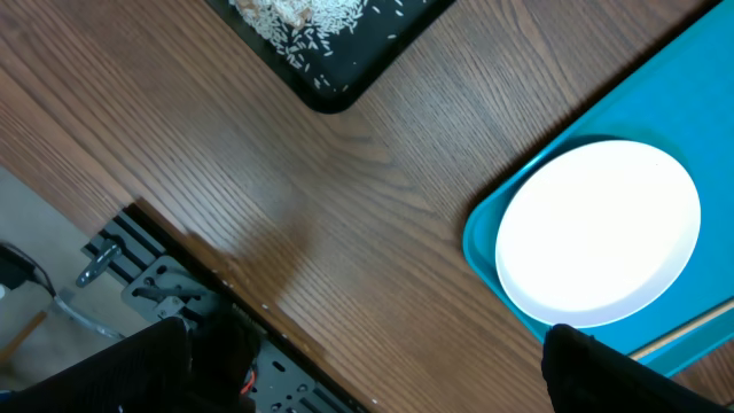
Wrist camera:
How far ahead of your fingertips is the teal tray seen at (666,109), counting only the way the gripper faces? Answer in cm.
Approx. 25.8cm.
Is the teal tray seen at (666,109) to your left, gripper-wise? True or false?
False
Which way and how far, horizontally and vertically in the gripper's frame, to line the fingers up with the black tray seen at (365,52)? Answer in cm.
The gripper should go 0.3cm to the left and 5.3cm up.
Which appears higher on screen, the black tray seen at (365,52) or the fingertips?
The black tray seen at (365,52) is higher in the picture.
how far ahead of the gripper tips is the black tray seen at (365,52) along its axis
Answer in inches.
About 10.0in along the axis.
